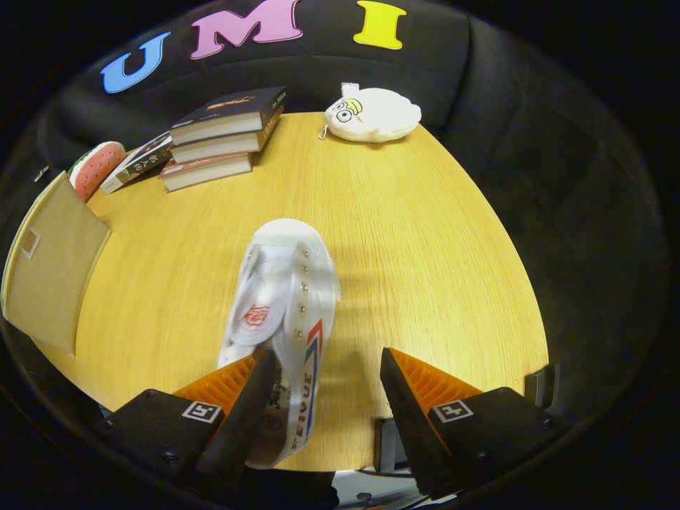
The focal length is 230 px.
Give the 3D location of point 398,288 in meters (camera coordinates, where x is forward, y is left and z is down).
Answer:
(0.227, -0.059, 0.038)

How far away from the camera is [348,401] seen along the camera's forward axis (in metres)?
0.161

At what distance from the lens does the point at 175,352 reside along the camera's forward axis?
0.579ft

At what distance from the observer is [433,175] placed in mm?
349

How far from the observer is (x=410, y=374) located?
10.5 centimetres

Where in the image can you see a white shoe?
(287, 304)

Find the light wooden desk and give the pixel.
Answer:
(425,255)

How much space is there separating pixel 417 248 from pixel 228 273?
215mm

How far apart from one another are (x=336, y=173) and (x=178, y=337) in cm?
33.2

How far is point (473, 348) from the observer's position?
7.39 inches

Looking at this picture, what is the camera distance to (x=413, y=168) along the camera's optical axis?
0.358 meters

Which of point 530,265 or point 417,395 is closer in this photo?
point 417,395

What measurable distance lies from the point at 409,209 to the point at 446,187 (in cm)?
10.1

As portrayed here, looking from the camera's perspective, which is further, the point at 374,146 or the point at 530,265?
the point at 530,265

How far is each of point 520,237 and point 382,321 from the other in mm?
666

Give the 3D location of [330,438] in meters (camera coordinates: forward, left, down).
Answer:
(0.138, 0.007, 0.180)

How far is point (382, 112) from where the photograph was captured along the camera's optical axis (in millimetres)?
344

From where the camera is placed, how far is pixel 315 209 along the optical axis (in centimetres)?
29.0

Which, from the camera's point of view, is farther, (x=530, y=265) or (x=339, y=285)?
(x=530, y=265)

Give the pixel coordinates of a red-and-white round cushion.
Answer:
[95, 169]
